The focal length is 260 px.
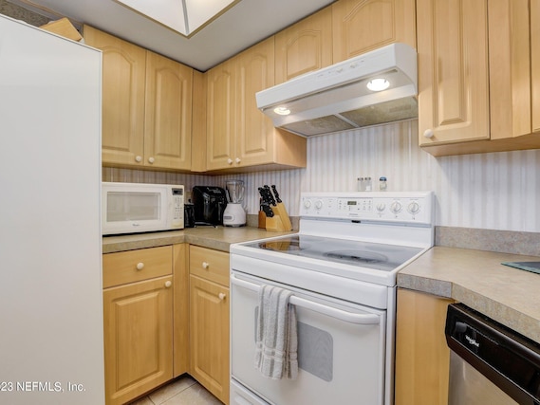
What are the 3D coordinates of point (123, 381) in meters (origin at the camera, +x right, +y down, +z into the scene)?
(-0.75, 0.92, 1.38)

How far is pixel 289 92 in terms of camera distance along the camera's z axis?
1.24m

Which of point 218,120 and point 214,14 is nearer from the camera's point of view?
point 214,14

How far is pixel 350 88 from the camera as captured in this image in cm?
112

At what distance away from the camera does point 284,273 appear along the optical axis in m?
1.01

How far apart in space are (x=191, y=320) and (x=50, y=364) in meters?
0.65

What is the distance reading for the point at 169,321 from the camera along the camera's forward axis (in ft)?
5.10

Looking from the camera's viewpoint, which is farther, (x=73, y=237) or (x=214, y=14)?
(x=214, y=14)

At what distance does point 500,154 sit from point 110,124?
2058mm

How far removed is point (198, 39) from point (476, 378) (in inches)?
79.3

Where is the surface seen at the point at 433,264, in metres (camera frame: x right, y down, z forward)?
(0.57, 0.22, 0.89)

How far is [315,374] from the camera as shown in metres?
0.95

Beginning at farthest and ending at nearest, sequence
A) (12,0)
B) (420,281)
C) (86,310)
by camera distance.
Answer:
(12,0) > (86,310) > (420,281)

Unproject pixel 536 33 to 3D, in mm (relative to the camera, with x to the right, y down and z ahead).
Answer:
(804, -508, 751)

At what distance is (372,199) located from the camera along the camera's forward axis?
1348 mm

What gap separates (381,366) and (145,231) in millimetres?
1467

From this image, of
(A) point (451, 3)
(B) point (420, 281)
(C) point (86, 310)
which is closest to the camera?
(B) point (420, 281)

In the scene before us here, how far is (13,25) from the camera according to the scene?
981 mm

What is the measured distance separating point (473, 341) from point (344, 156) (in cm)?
117

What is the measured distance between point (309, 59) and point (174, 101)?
3.45ft

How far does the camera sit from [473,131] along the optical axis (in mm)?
910

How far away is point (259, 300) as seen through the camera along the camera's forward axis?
3.50 feet

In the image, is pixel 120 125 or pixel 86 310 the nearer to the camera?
pixel 86 310
